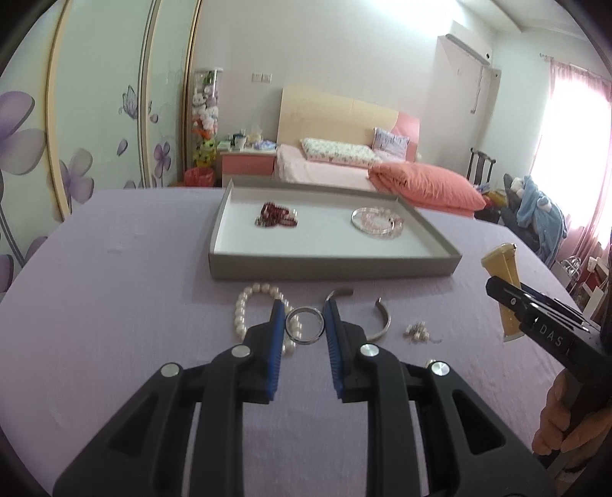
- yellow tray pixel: no yellow tray visible
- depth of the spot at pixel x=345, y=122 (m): 1.983
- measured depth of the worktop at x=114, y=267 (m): 0.211
